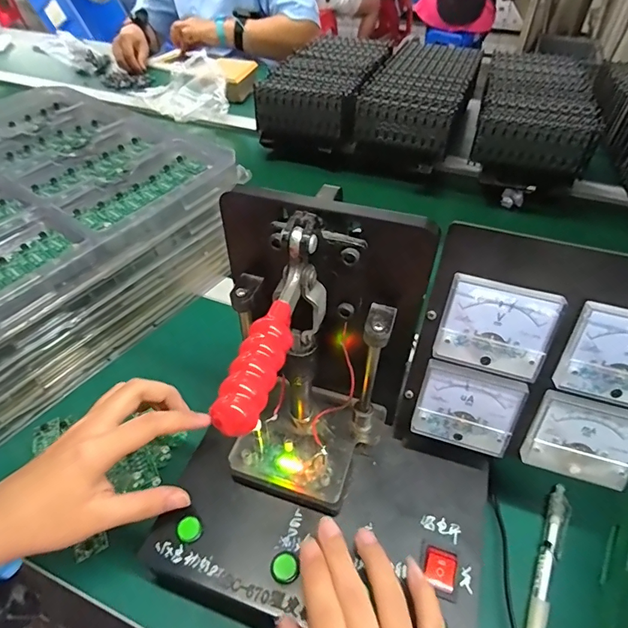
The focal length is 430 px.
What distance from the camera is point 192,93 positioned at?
2.934ft

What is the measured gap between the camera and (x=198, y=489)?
310mm

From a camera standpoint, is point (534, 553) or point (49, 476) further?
point (534, 553)

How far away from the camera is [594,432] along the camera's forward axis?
28.2 centimetres

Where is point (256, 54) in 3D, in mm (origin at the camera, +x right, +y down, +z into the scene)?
(-151, -675, 1120)

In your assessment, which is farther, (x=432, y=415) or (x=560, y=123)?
(x=560, y=123)

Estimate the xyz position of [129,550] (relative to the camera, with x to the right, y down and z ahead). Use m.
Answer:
(-0.141, 0.181, 0.328)

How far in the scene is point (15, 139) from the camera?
562 millimetres

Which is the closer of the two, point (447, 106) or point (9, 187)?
point (9, 187)

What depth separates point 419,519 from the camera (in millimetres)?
298

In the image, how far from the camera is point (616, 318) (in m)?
0.25

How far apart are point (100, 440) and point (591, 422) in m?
0.32

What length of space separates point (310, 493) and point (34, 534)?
0.567ft

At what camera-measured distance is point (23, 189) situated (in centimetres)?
47.4

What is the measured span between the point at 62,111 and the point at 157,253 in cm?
32.5

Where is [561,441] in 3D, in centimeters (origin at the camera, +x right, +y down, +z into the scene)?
(16.7, 8.6, 29.0)

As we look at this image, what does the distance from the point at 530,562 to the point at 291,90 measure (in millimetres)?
734

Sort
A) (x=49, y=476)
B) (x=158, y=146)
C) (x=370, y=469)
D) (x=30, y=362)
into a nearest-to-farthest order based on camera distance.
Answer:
(x=49, y=476) → (x=370, y=469) → (x=30, y=362) → (x=158, y=146)

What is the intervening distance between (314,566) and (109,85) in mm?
1124

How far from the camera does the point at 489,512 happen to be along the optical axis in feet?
1.15

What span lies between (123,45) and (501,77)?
0.85 m

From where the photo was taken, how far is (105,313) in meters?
0.43

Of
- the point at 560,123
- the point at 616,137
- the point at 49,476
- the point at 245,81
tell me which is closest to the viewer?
the point at 49,476
